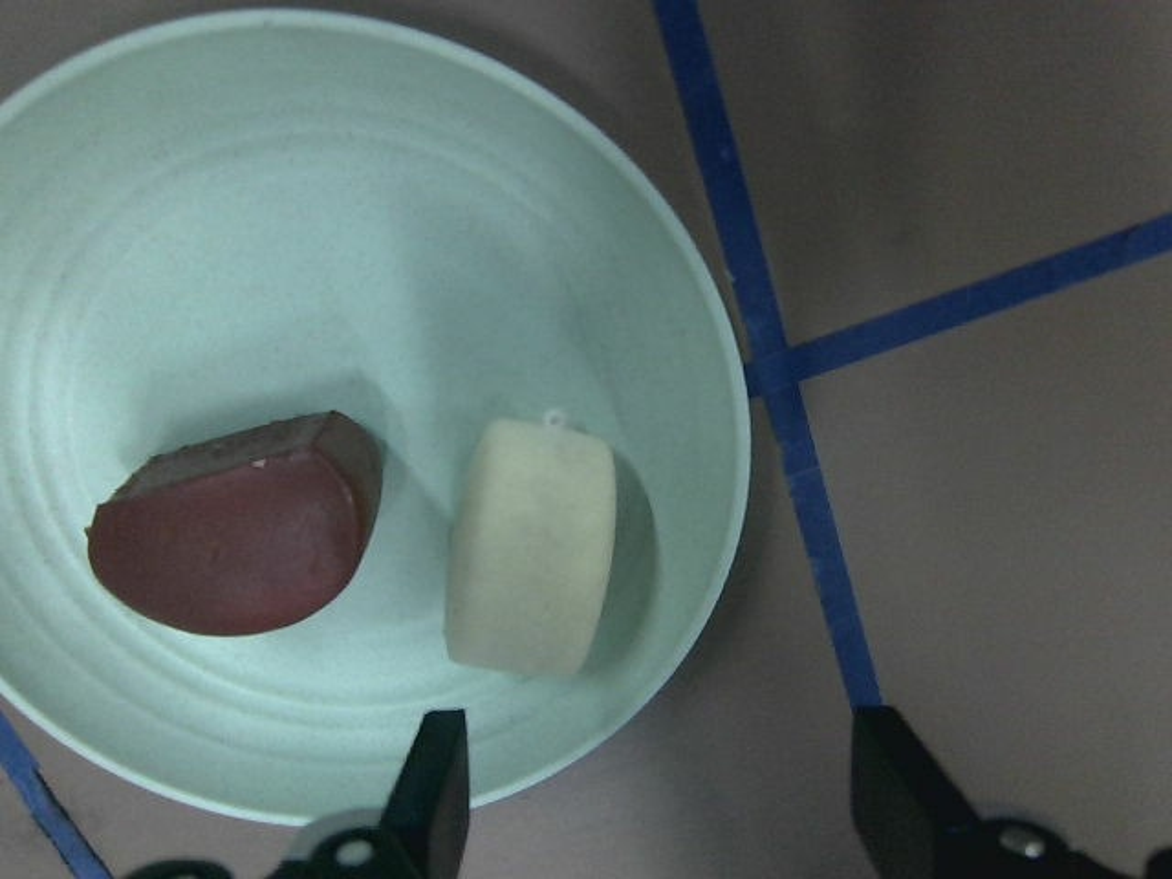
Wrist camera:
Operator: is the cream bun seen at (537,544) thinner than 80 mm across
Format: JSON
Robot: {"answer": true}
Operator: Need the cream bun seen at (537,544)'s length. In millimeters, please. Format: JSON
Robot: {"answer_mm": 65}
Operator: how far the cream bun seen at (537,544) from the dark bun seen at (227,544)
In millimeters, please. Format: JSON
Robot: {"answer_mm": 70}
